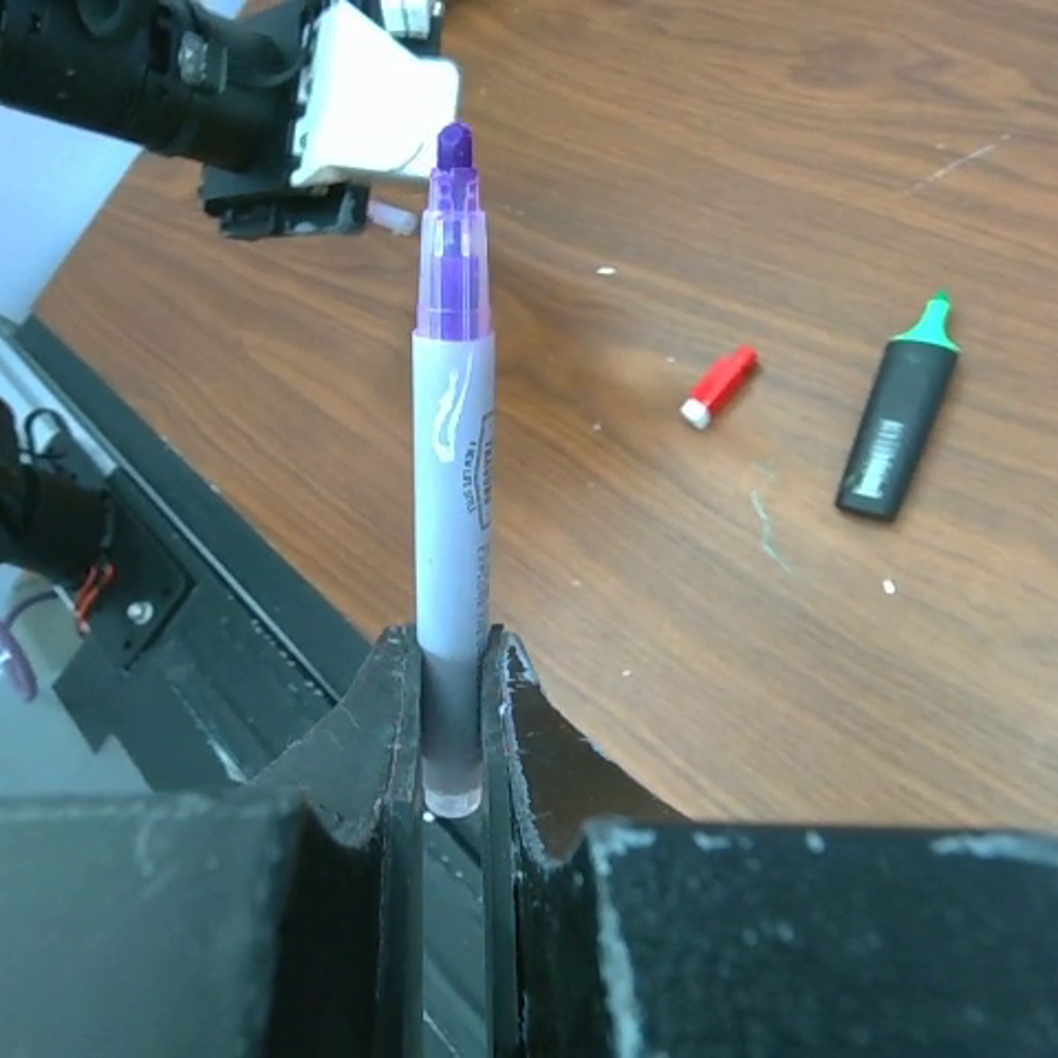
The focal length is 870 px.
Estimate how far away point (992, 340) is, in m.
0.348
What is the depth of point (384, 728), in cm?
9.7
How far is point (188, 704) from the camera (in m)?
0.489
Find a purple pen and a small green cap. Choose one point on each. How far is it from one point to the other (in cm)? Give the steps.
Purple pen: at (452, 342), depth: about 11.1 cm
Small green cap: at (926, 331), depth: about 34.8 cm
Offset across the image: about 19.8 cm
Depth offset = 34.8 - 11.1 = 23.7 cm
Distance = sqrt(offset across the image^2 + depth offset^2) = sqrt(19.8^2 + 23.7^2) = 30.9 cm
